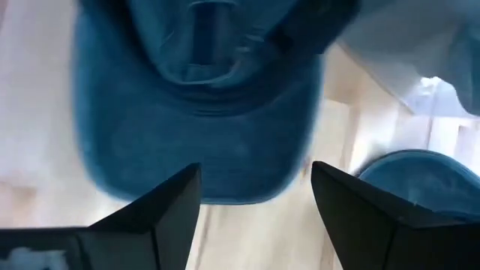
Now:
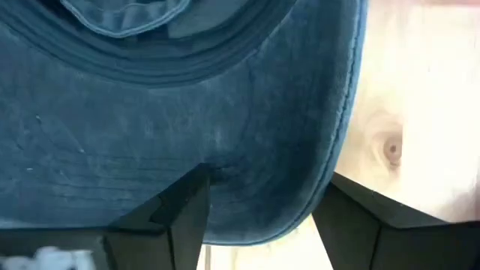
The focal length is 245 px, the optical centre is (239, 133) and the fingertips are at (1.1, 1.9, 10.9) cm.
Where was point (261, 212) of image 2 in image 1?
[262, 187]
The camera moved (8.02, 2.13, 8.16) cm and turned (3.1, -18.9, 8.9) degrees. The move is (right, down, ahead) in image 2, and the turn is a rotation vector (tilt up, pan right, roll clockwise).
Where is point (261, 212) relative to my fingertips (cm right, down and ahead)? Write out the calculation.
Same point in image 1: (262, 187)
Lens distortion: small
Corrected for the turn = (262, 187) rotated by (-3.1, 18.9, -8.9) degrees = (361, 196)
Parallax in x = 361 - 261 = 100 px
Pixels from centre = 361 - 239 = 122 px
Depth = (focal length * move right - pixels from centre * move ahead) / parallax = (245 * 8.02 - 122 * 8.16) / 100 = (1964.9 - 995.52) / 100 = 969.38 / 100 = 9.7 cm
Right of the camera = (x - centre x) * depth / focal length = (261 - 239) * 9.7 / 245 = 0.9 cm
Down from the camera = (y - centre y) * depth / focal length = (212 - 133) * 9.7 / 245 = 3.1 cm
Offset = (right, down, depth) - fingertips = (0.9, 3.1, 9.7) - (1.1, 1.9, 10.9) = (-0.2, 1.2, -1.2) cm
Between the fingers? yes
